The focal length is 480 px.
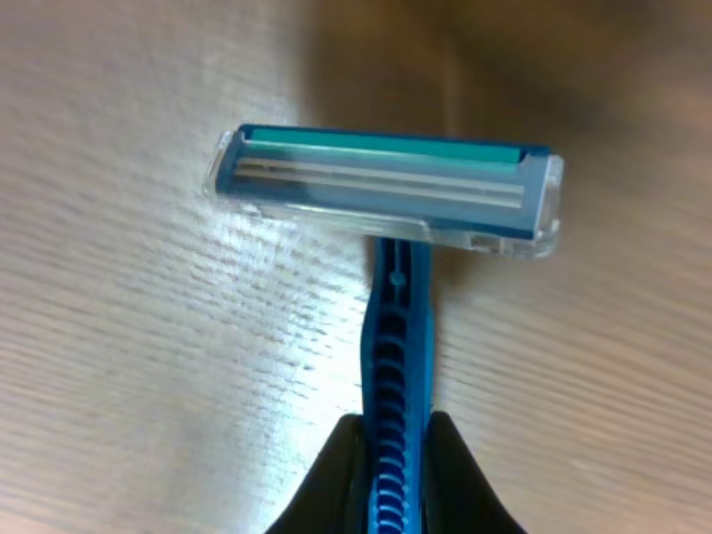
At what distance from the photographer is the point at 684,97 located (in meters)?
0.08

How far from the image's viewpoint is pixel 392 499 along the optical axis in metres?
0.09

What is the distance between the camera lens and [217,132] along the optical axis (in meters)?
0.10

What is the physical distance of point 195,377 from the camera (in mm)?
129

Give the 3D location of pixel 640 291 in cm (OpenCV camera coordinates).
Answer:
(6.5, 0.6, 10.6)

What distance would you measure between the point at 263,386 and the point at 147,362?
3.0 cm

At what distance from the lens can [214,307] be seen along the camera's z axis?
0.384 ft

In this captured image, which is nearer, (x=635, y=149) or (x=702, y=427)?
(x=635, y=149)

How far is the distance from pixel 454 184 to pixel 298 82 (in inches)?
1.65

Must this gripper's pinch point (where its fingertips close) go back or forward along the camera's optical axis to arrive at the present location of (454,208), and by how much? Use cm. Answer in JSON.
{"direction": "back", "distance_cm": 3.2}

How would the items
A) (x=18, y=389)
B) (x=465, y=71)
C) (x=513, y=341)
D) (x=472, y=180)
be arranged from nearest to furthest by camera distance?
(x=472, y=180)
(x=465, y=71)
(x=513, y=341)
(x=18, y=389)

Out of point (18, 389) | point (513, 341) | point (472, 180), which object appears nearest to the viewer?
point (472, 180)

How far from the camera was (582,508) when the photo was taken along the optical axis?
0.480ft

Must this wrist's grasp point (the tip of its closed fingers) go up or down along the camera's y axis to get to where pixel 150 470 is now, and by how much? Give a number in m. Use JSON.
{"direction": "down", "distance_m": 0.029}

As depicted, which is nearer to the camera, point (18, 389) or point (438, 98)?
point (438, 98)

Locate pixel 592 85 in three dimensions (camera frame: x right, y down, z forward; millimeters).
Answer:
(43, -33, 85)

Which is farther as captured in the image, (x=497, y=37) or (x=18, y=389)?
(x=18, y=389)

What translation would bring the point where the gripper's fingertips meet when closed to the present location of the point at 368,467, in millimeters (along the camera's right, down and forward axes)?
(-2, 4, -5)

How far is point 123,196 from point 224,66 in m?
0.04

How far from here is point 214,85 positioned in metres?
0.09

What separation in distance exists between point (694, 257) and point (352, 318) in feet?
0.26

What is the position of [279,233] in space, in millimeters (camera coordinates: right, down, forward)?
(-16, -7, 105)

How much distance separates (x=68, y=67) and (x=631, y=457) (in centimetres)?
16.7

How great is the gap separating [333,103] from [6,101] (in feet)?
0.21

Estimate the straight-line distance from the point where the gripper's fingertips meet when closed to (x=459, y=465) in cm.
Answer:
2.6

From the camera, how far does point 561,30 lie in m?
0.08

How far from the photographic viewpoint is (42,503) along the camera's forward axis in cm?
16.4
